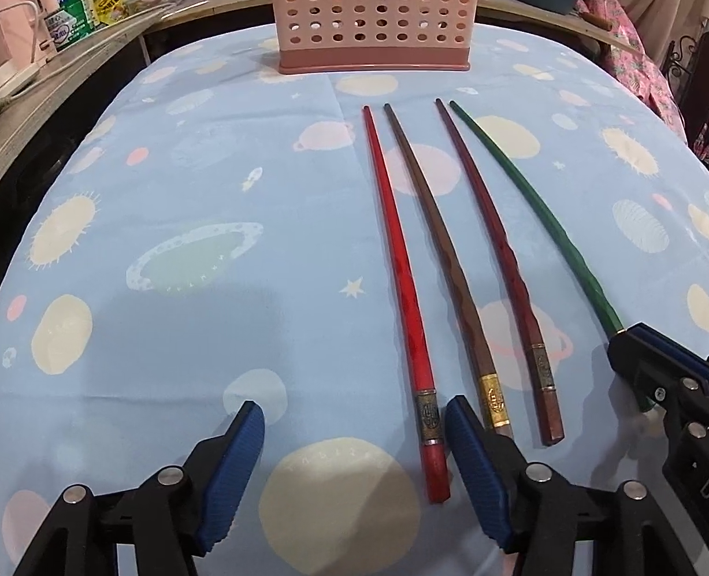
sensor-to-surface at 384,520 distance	10.0 centimetres.
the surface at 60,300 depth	15.1 centimetres.
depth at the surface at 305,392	12.7 centimetres.
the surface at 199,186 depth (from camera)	19.3 centimetres.
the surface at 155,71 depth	33.8 centimetres.
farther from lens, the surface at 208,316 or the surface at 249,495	The surface at 208,316.
